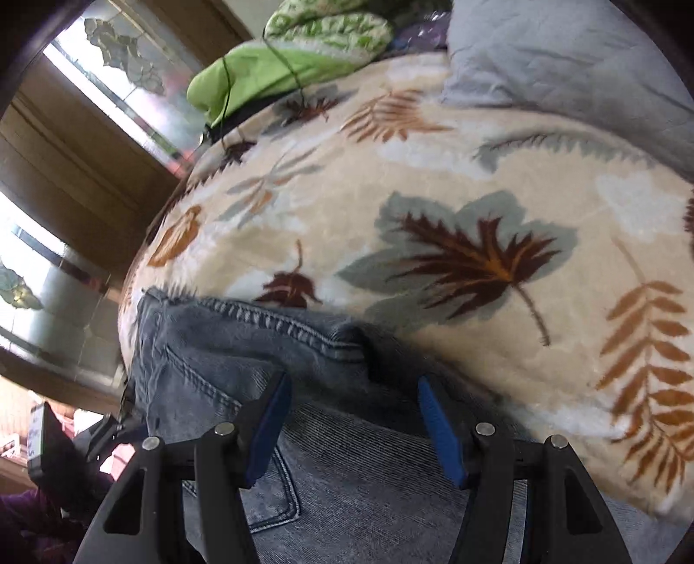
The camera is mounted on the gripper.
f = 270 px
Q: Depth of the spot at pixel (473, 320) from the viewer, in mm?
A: 145mm.
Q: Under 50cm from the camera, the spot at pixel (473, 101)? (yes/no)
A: Yes.
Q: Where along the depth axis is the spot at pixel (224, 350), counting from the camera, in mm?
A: 150mm.
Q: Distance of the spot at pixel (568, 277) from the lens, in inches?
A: 5.0in.
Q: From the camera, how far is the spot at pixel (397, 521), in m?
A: 0.099m.
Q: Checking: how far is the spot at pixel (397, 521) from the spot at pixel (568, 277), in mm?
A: 172mm.
